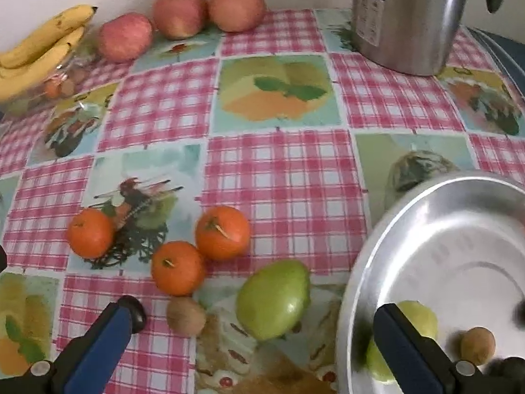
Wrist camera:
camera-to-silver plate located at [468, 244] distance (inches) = 7
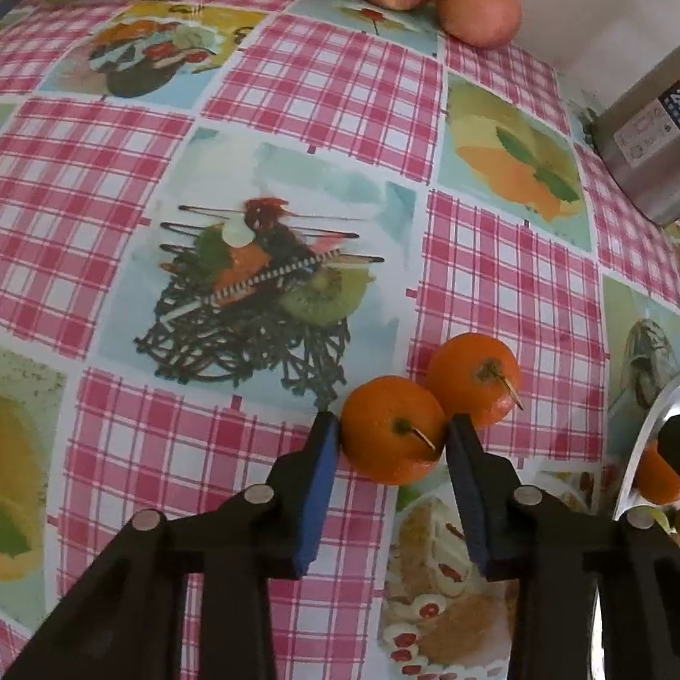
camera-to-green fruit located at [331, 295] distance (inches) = 6
